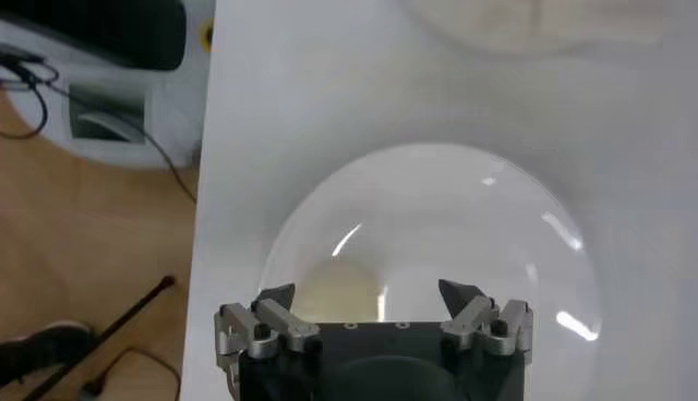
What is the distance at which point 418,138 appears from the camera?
13.51 inches

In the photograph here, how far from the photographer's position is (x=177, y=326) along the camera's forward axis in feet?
3.45

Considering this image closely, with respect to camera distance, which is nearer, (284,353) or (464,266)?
(284,353)

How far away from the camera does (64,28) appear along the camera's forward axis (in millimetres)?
635

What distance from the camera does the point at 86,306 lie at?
1.04 metres

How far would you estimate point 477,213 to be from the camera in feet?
1.10

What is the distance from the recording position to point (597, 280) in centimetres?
35.8

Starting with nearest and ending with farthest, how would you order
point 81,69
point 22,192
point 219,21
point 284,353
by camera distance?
point 284,353 → point 219,21 → point 81,69 → point 22,192

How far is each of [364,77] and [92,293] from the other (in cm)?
111.1

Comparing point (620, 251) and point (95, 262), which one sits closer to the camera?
point (620, 251)

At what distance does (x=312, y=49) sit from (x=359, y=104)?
6.7cm

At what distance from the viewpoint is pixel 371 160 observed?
316mm

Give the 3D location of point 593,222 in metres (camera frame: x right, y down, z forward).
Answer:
(0.242, 0.016, 0.357)

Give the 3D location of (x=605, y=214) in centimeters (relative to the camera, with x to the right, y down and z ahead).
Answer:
(25.5, 0.7, 35.7)

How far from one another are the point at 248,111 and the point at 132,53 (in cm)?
59.8

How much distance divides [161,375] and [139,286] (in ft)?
0.91

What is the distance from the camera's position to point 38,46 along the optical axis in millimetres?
733

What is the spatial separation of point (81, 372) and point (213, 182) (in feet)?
3.63

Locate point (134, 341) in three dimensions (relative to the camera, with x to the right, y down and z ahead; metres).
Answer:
(-0.642, 0.398, 1.053)

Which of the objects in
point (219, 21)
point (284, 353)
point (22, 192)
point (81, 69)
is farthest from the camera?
point (22, 192)

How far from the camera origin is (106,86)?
0.79 metres

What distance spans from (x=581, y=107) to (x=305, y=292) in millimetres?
324
